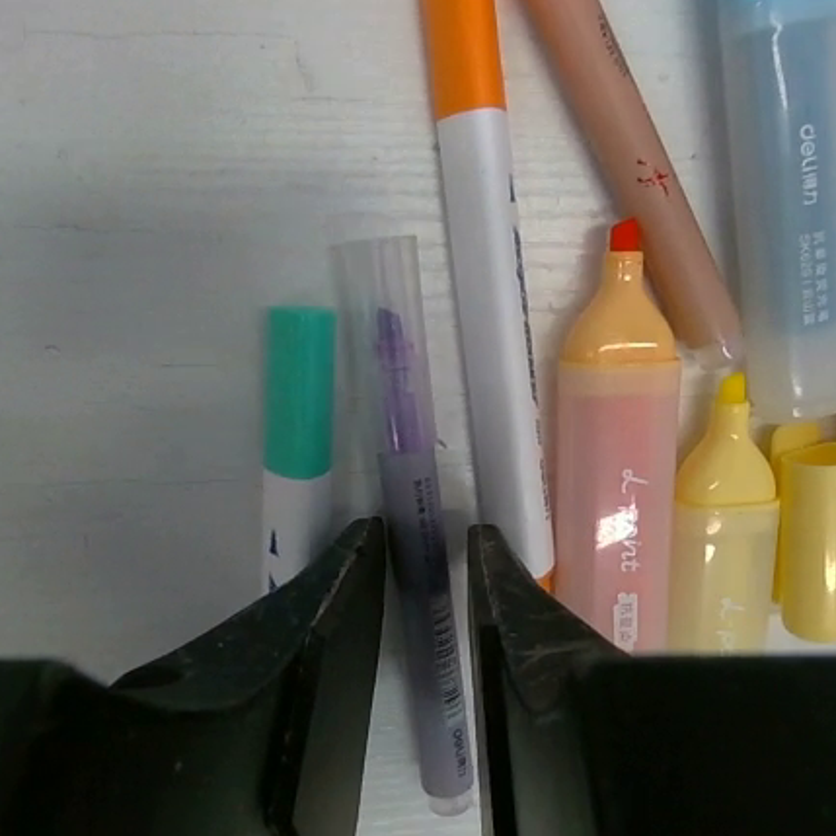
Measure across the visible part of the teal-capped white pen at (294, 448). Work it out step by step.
Real size ~ 1.2 cm
Opposite edges: (263, 448), (332, 450)
Size in pixels = sqrt((332 - 263)**2 + (450 - 448)**2) = 69 px
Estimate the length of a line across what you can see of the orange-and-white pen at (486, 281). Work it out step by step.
Real size ~ 1.3 cm
Opposite edges: (454, 285), (524, 278)
Size in pixels = sqrt((524 - 454)**2 + (285 - 278)**2) = 70 px
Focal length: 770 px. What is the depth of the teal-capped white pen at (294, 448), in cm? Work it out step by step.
Distance = focal length * real size / size in pixels = 770 * 1.2 / 69 = 13.4 cm
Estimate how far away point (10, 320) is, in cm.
13.1
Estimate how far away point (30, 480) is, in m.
0.138
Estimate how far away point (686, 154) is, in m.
0.145
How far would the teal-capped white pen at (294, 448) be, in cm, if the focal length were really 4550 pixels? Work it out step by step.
Distance = focal length * real size / size in pixels = 4550 * 1.2 / 69 = 79.1 cm
